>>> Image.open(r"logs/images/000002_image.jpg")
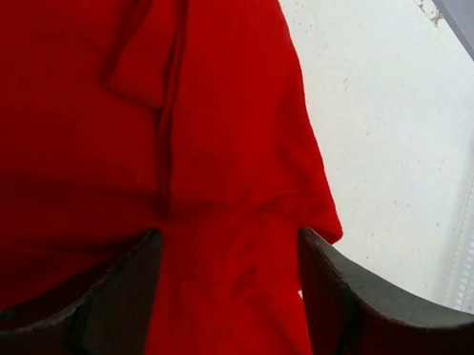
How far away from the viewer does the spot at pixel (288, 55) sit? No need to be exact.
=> The camera is 6 inches from the spot at pixel (288, 55).
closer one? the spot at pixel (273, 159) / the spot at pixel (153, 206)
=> The nearer one is the spot at pixel (153, 206).
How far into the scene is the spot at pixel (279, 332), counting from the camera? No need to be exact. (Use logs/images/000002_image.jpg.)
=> About 7 inches.
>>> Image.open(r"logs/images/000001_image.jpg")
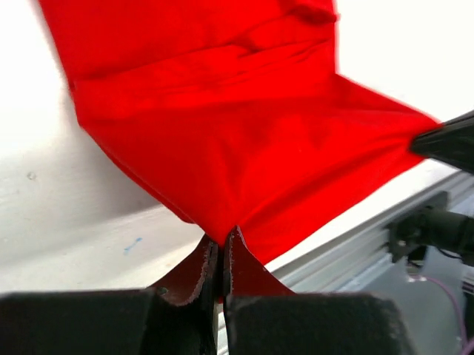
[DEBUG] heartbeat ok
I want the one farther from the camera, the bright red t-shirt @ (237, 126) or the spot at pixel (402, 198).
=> My answer is the spot at pixel (402, 198).
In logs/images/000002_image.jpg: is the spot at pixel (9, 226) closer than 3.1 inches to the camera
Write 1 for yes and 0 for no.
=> 0
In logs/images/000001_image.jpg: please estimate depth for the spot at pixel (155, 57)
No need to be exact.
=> The camera is 8 inches from the spot at pixel (155, 57).
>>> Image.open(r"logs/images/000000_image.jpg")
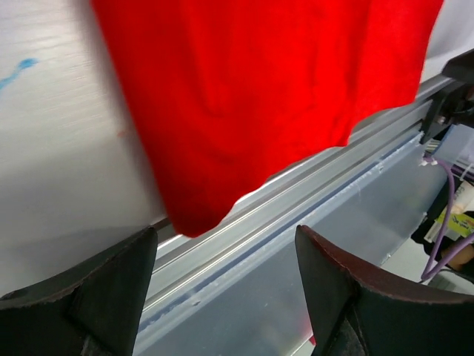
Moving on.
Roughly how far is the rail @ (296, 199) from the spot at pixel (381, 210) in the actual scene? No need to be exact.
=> The distance is about 11 inches.
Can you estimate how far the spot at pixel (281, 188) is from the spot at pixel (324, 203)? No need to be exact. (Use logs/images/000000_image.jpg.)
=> roughly 3 inches
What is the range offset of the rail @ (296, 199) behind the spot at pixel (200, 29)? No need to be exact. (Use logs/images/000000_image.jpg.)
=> The rail @ (296, 199) sits 5 inches further back.
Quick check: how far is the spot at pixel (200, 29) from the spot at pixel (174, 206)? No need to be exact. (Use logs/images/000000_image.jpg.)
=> 3 inches or so.
